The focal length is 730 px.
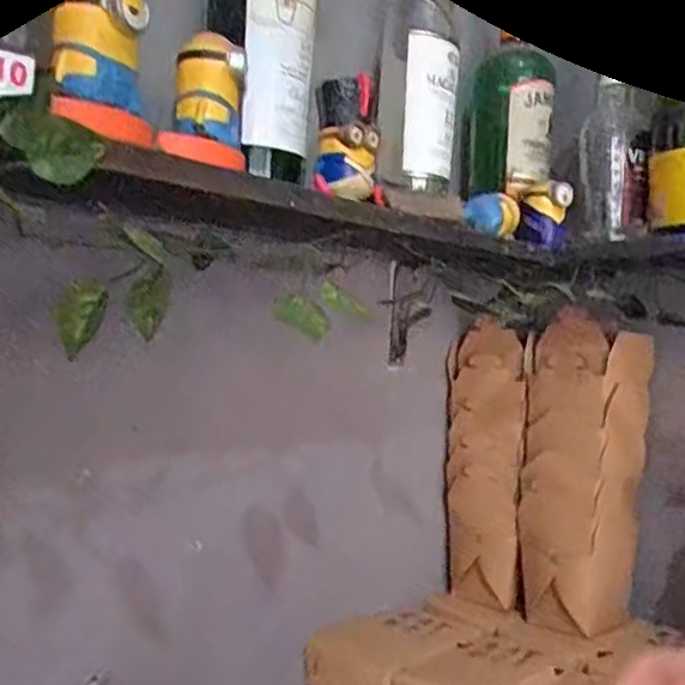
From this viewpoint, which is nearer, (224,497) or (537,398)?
(224,497)

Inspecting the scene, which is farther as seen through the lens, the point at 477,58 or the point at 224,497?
the point at 477,58

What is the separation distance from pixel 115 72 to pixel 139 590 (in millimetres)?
372

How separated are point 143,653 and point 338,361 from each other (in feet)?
0.932

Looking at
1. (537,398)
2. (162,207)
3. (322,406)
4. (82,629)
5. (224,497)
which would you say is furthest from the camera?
(537,398)

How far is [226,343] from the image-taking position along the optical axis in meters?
0.528

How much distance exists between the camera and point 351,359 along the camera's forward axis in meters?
0.670

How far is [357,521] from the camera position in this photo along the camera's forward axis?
70.2cm

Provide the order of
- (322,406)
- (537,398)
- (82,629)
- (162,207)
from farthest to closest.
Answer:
(537,398) → (322,406) → (82,629) → (162,207)

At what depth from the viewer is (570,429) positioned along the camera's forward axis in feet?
2.310

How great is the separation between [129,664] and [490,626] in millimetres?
337

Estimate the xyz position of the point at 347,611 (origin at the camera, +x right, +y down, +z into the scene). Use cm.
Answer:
(0.5, 25.7, 69.6)

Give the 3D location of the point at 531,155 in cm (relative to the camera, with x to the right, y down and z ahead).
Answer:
(19.4, -19.2, 74.9)

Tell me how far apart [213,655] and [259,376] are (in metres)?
0.241

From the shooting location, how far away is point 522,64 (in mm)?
760

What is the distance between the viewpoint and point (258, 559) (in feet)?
2.057

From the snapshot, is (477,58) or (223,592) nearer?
(223,592)

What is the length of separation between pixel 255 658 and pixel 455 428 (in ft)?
0.989

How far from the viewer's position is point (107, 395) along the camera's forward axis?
0.436 m

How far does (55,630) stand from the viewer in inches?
19.91

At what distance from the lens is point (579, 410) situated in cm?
70.0

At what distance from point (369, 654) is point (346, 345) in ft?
0.903

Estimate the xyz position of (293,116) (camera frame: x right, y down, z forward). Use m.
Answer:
(-0.034, -0.158, 0.512)
